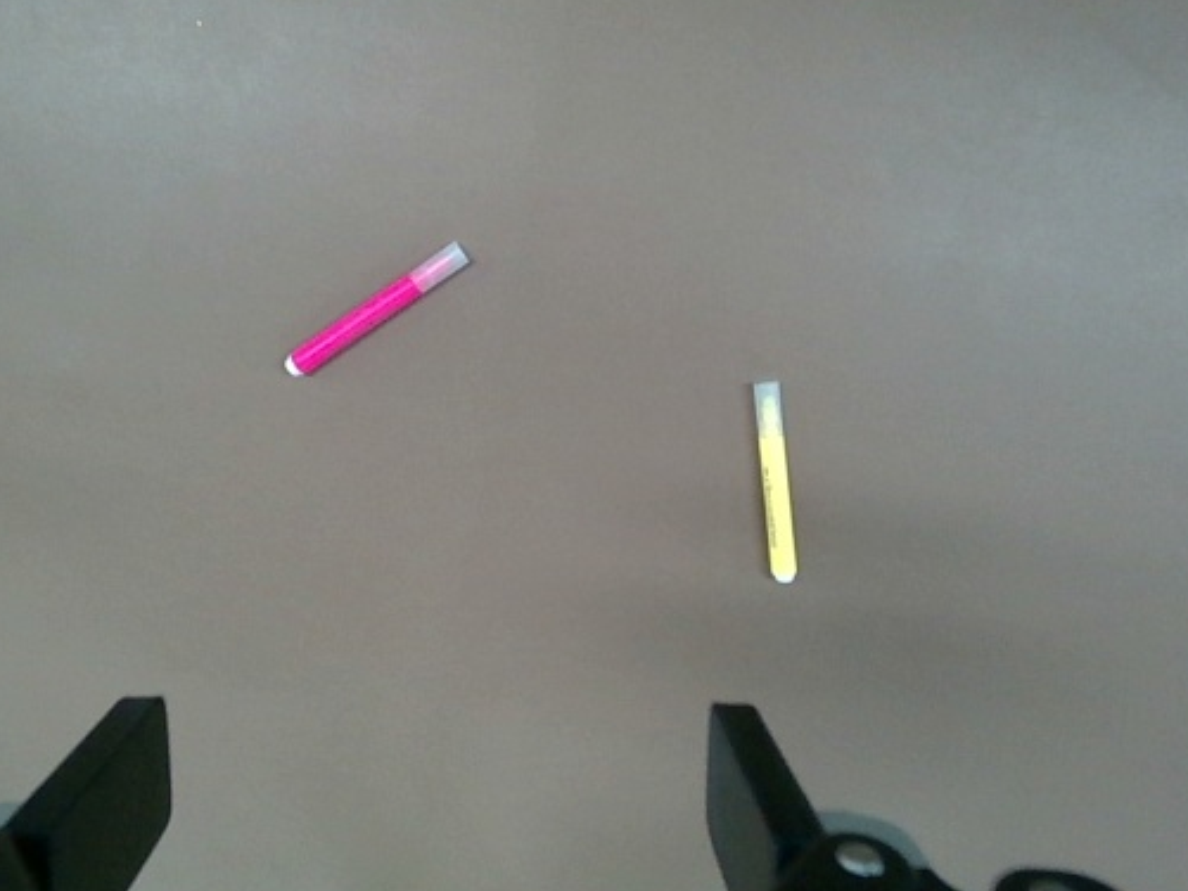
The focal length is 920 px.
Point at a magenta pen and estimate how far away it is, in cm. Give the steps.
Location: (446, 261)
Edge pixels: (287, 371), (463, 250)
Apparent span = √((463 - 287)² + (371 - 250)²) = 214 px
Actual span ≈ 13.6 cm
Depth = focal length × actual span / apparent span = 920 × 13.6 / 214 = 58.5 cm
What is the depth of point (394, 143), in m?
0.568
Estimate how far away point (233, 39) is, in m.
0.560
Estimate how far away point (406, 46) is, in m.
0.558
